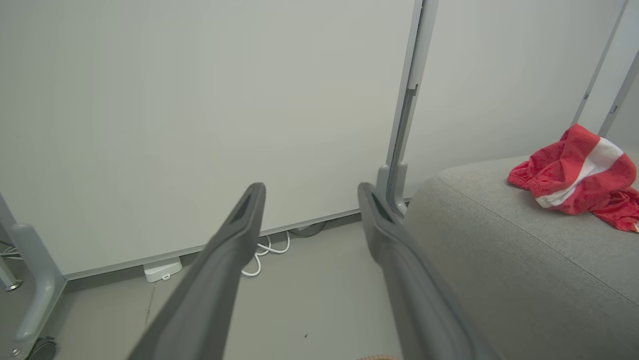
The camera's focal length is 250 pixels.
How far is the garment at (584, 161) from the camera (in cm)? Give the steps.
Real span ~ 13.4 cm
Endpoints: (570, 213), (593, 134)
Span in the image = sqrt((593 - 570)**2 + (213 - 134)**2) = 82 px
Distance from the camera = focal length * real span / span in the image = 250 * 13.4 / 82 = 40.9 cm
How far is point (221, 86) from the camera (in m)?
0.538
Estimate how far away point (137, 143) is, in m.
0.520
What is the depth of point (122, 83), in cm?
46.5
